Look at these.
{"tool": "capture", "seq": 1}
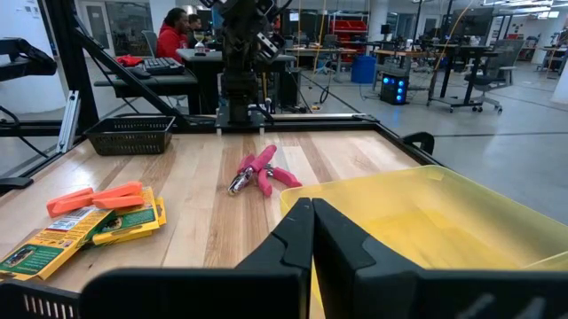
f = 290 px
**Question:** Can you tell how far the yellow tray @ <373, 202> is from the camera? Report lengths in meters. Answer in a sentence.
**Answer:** Its depth is about 0.39 meters.

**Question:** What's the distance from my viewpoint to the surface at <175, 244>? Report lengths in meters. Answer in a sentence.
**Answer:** It's 0.35 meters away.

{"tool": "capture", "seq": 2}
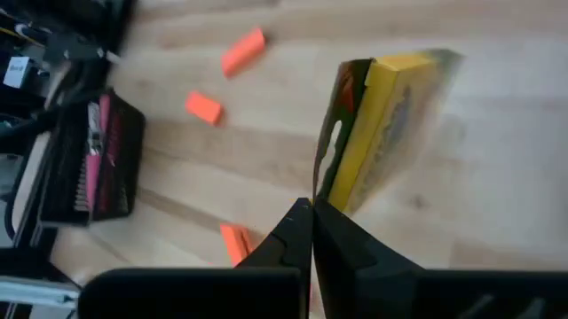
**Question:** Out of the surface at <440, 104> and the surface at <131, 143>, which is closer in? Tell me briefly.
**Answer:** The surface at <440, 104>, by the look of it.

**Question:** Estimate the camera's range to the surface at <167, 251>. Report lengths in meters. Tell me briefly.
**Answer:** About 0.30 meters from the camera.

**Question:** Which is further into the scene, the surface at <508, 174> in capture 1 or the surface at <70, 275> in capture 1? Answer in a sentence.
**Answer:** The surface at <508, 174> in capture 1 lies farther out.

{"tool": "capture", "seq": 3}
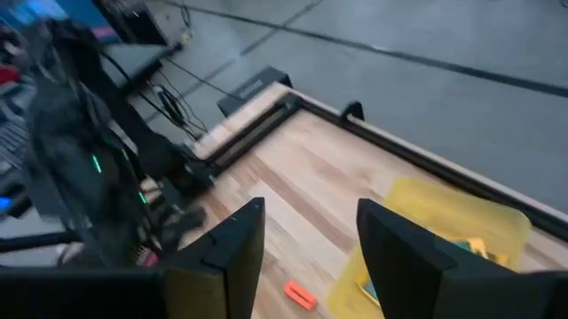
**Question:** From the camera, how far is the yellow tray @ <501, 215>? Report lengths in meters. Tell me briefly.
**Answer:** 0.42 meters, roughly.

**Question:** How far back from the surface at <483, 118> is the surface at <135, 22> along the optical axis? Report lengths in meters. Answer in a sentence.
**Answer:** The surface at <135, 22> is farther by 1.92 meters.

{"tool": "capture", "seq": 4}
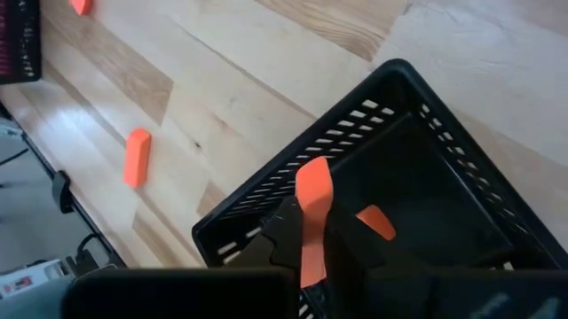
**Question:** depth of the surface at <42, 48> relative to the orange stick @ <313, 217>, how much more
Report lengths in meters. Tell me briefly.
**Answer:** About 0.28 meters.

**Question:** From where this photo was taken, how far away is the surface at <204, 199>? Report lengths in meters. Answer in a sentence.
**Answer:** Its depth is about 0.25 meters.

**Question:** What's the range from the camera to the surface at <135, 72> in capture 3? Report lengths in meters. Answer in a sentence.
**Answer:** The depth is 1.02 meters.

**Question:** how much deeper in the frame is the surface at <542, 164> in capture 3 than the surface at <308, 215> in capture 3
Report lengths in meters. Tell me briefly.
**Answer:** Just about 0.79 meters.

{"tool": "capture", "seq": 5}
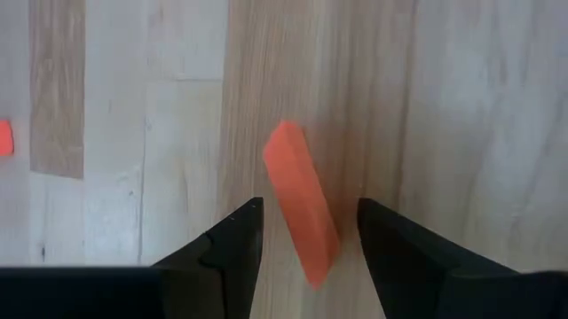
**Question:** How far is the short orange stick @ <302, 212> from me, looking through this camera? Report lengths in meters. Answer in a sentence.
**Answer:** It's about 0.10 meters away.

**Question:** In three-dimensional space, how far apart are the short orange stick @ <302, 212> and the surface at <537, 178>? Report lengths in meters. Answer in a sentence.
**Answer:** That's roughly 0.08 meters.

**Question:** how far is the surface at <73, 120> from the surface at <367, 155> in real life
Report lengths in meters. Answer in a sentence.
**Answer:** I get 0.16 meters.

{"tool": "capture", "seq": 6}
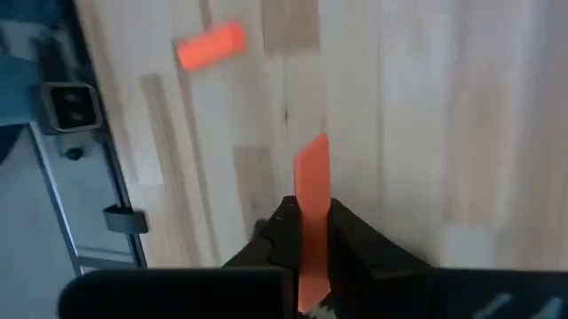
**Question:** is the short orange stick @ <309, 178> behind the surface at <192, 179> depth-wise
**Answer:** nope

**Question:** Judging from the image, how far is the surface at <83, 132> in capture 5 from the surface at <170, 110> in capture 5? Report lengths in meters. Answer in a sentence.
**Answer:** It's about 0.06 meters.

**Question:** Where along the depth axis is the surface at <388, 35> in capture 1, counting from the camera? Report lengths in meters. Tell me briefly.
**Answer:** Looks like 5.41 meters.

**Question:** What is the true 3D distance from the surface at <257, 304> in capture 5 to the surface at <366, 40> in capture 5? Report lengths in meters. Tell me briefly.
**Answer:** About 0.12 meters, straight-line.

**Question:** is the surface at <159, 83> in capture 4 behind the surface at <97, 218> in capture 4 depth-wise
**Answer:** nope

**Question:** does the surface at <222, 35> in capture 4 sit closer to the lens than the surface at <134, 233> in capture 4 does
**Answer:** yep

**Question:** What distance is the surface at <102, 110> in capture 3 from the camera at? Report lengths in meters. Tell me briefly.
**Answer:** 0.34 meters, roughly.

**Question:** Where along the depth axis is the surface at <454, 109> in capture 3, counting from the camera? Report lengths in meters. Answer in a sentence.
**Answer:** Its depth is about 1.75 meters.

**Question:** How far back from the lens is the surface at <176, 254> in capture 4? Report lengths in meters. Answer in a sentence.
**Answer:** Its depth is about 0.28 meters.

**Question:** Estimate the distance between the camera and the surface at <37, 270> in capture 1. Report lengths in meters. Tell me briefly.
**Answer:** Somewhere near 0.28 meters.

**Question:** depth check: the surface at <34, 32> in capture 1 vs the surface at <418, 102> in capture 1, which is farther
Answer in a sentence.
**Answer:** The surface at <418, 102> in capture 1 is deeper.

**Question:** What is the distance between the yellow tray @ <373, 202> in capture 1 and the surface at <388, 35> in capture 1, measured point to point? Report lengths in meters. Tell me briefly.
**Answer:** approx 5.87 meters

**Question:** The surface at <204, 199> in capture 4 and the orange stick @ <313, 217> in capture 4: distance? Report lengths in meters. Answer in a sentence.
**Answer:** That's roughly 0.18 meters.

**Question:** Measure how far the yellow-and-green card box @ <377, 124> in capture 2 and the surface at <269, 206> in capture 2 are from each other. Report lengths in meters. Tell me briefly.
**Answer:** ~0.16 meters

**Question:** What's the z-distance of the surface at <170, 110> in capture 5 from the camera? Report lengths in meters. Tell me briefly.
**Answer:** 0.14 meters or so.

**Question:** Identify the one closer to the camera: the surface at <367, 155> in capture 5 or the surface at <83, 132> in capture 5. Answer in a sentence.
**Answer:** The surface at <367, 155> in capture 5 is nearer.

